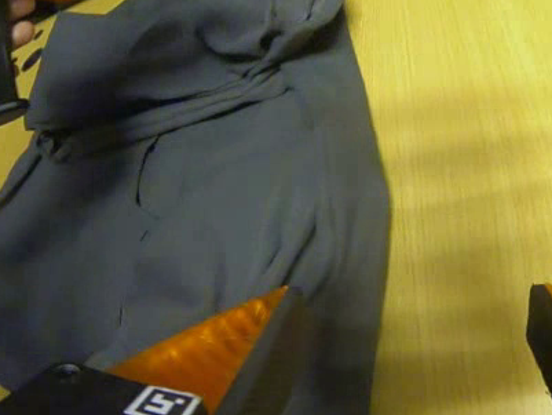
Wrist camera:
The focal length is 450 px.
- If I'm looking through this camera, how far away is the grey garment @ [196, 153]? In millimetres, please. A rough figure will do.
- Approx. 351 millimetres.
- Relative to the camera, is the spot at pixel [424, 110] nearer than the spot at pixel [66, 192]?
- Yes.
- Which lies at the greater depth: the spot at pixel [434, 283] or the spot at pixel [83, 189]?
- The spot at pixel [83, 189].
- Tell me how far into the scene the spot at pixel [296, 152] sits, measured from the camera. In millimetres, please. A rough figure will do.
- Approx. 297 millimetres.
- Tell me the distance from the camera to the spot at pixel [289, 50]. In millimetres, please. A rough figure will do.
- Approx. 340 millimetres.
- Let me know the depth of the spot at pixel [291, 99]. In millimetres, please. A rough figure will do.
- Approx. 326 millimetres.
